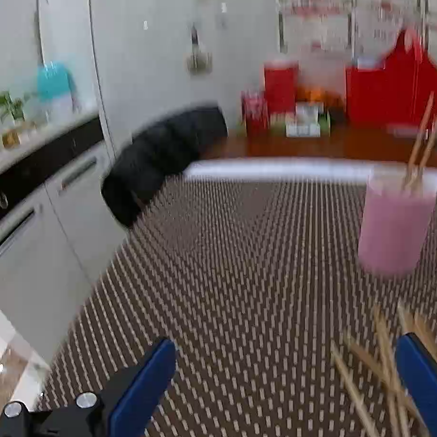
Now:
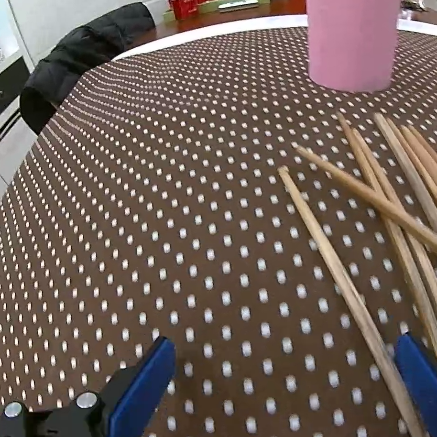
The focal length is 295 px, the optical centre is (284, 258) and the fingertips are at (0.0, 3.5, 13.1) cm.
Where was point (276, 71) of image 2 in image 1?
[332, 240]
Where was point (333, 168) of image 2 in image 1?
[362, 352]
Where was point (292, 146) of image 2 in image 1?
[337, 329]
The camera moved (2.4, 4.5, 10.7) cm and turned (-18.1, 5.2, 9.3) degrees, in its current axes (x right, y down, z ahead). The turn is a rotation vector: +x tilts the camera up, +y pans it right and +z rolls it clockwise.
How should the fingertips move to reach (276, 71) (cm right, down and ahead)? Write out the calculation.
Same point in image 1: (332, 240)
Lens distortion: too large to triangulate
Depth by eye ≈ 25.6 cm
Right of the camera ≈ -0.8 cm
Down from the camera ≈ -18.9 cm
Offset = (right, down, depth) − fingertips = (-0.8, -18.9, 25.6) − (0.0, 3.5, 13.1) = (-0.8, -22.4, 12.5) cm
Between the fingers? no
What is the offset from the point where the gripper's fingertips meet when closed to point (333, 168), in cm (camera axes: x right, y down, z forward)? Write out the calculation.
Same point in image 1: (362, 352)
Lens distortion: too large to triangulate
Depth by eye ≈ 16.0 cm
Right of the camera ≈ 2.8 cm
Down from the camera ≈ -5.1 cm
Offset = (right, down, depth) − fingertips = (2.8, -5.1, 16.0) − (0.0, 3.5, 13.1) = (2.8, -8.6, 2.9) cm
Between the fingers? no
